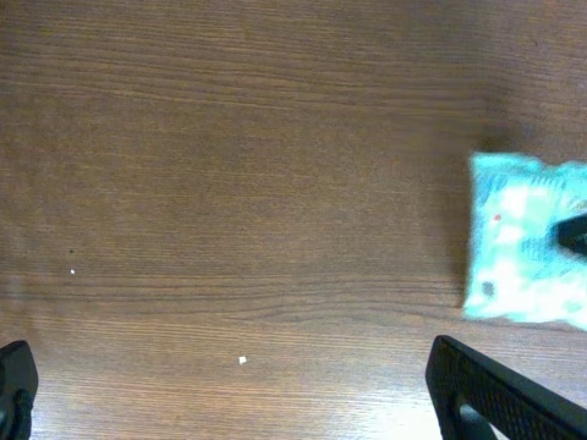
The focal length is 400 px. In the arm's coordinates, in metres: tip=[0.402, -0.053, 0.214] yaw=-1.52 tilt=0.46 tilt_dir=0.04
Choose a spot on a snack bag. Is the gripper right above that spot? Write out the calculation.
Snack bag: pixel (531, 280)
Spot straight below the gripper: (231, 263)
Gap right in the picture ≈ 0.234 m
Gap up in the picture ≈ -0.010 m
Picture right, in the arm's axes = (cos(yaw), sin(yaw)) = (cos(-1.52), sin(-1.52)) = (0.051, -0.999)
Picture up, in the arm's axes = (-sin(yaw), cos(yaw)) = (0.999, 0.051)
Move = gap right × picture right + gap up × picture up = 0.234 × (0.051, -0.999) + (-0.010) × (0.999, 0.051) = (0.002, -0.234) m
New position = tip + move = (0.402, -0.053) + (0.002, -0.234) = (0.404, -0.287) m
Length of the move = √(0.002² + (-0.234)²) = 0.234 m
Lined up (within 0.02 m)? 0.234 ≥ 0.02, so no
